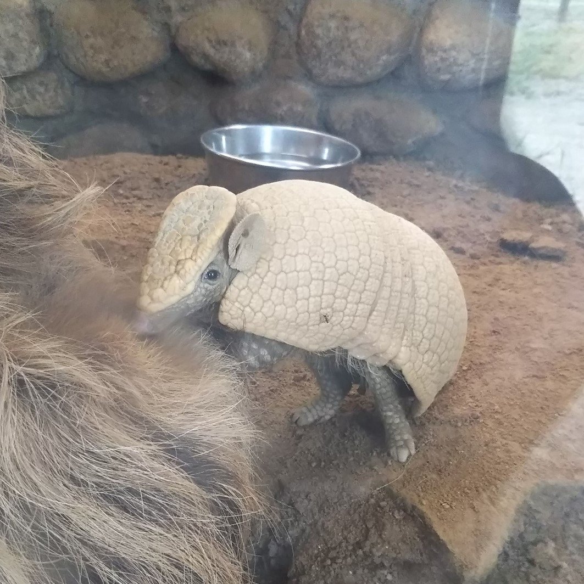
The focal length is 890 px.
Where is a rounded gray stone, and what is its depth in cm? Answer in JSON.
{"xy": [383, 123], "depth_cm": 98.3}
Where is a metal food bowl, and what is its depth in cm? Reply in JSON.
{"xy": [275, 156], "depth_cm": 89.7}
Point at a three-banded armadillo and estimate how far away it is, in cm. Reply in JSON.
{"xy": [313, 290], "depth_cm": 54.2}
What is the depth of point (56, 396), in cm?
44.4
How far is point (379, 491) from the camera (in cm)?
59.8
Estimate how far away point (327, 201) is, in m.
0.557
